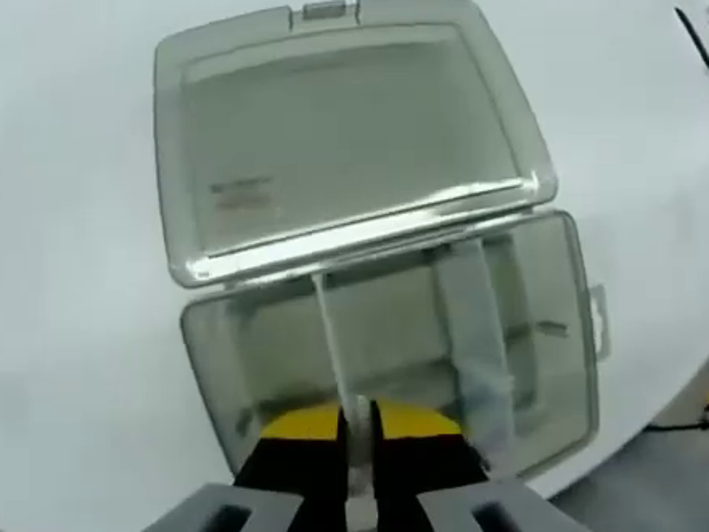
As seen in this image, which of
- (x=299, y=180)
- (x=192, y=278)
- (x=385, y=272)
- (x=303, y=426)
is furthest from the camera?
(x=385, y=272)

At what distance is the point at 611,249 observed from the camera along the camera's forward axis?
0.18m

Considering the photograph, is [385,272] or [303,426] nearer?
[303,426]

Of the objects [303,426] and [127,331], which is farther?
[127,331]

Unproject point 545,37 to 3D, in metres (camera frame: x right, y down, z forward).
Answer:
(0.144, -0.169, 0.182)

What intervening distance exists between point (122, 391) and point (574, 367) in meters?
0.23

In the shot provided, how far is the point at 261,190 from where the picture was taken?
13.2 centimetres

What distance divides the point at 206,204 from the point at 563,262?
0.15 m

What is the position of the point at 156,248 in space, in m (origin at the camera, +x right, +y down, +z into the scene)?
(-0.099, -0.008, 0.151)

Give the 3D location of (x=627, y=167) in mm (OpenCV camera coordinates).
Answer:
(203, -71, 185)

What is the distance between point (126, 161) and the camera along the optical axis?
0.15 m

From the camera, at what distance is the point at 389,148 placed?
0.15 metres

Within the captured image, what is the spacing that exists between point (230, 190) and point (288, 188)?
24 mm

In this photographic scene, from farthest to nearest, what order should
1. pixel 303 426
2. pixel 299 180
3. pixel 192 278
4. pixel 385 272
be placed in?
pixel 385 272 > pixel 299 180 > pixel 192 278 > pixel 303 426

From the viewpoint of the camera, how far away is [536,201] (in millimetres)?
132

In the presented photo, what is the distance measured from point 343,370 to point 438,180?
99 mm

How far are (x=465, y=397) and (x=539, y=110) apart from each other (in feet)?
0.58

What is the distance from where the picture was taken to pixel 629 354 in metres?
0.18

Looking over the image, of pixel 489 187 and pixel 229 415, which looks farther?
pixel 489 187

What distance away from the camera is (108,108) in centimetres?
14.8

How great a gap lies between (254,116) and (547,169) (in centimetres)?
13.3

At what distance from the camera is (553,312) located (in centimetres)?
14.9

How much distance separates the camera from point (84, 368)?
14.3 centimetres
